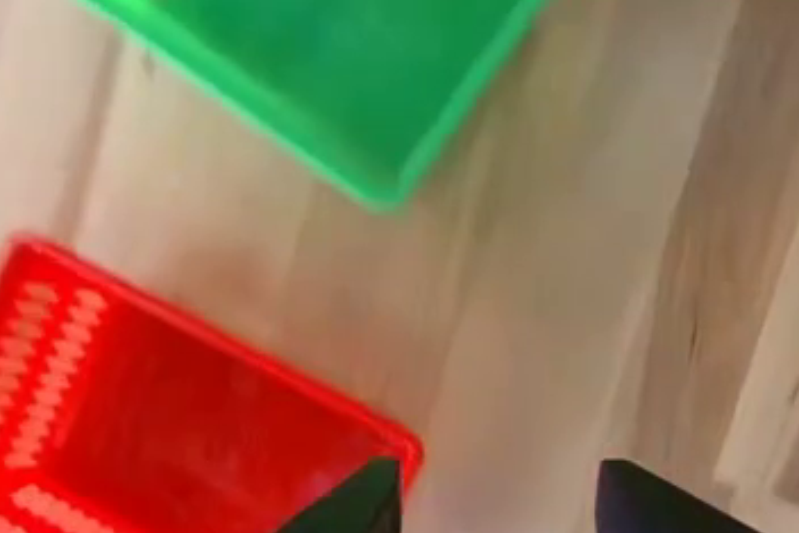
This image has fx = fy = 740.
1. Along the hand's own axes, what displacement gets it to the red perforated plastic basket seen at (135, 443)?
Move the gripper 5.4 in left, 3.0 in down and 6.7 in forward.
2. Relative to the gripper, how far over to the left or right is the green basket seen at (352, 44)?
Best guess: 1.8 in left.
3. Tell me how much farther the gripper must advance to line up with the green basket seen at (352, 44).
About 8.2 in, forward only.
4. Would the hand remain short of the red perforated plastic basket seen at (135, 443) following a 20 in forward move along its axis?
No.
